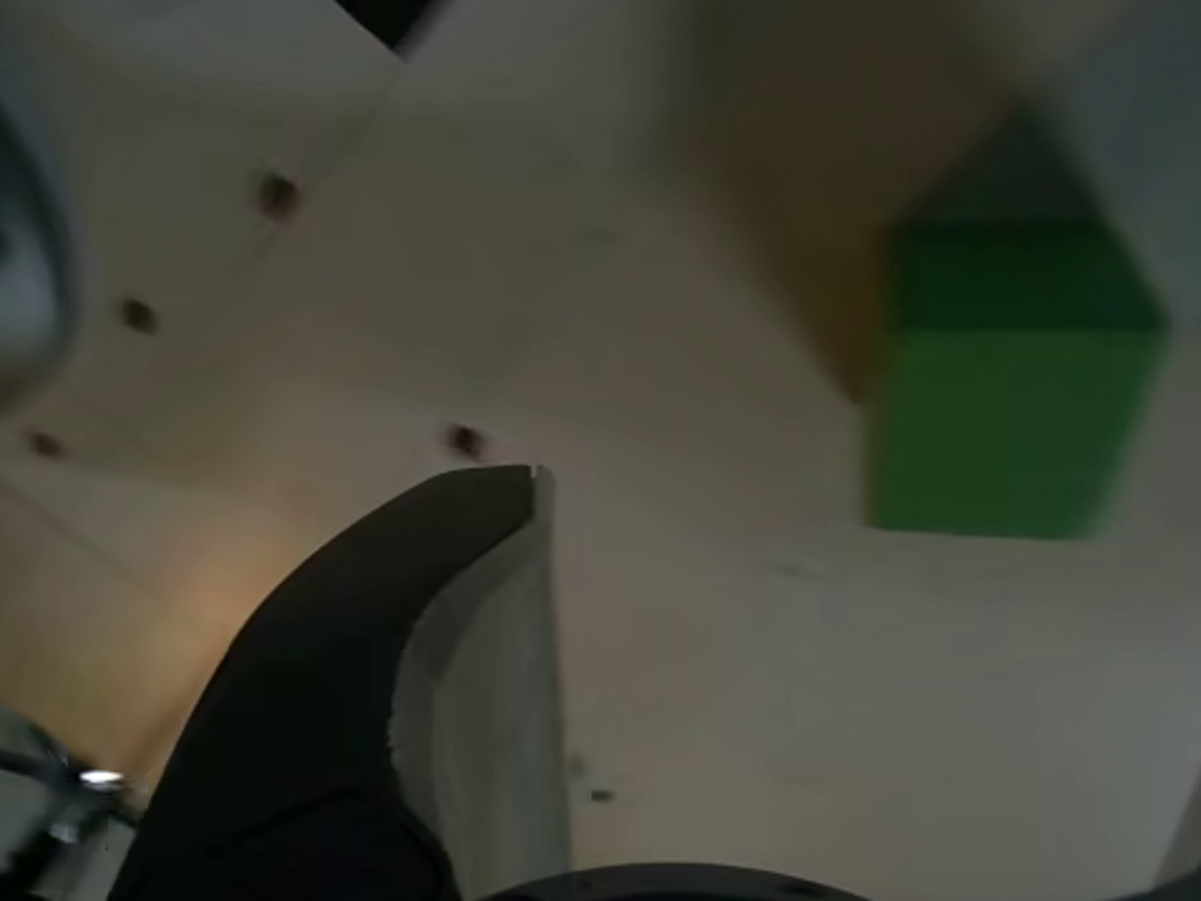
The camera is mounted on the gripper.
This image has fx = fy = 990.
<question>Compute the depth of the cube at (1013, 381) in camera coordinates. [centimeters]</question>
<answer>approximately 15.2 cm</answer>
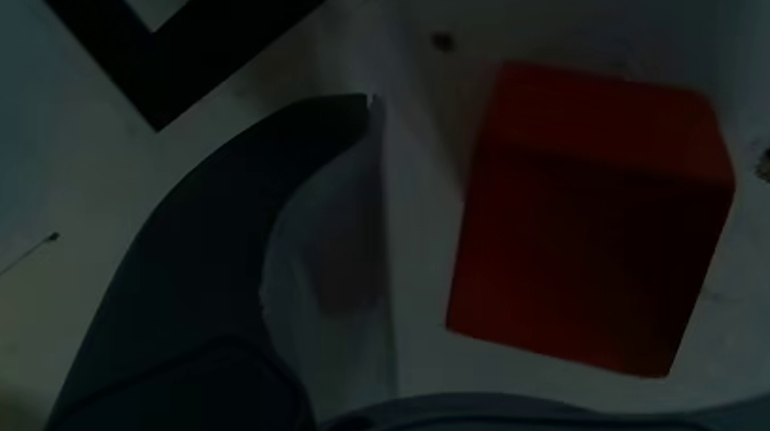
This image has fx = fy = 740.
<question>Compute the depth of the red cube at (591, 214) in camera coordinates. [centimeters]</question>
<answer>approximately 11.0 cm</answer>
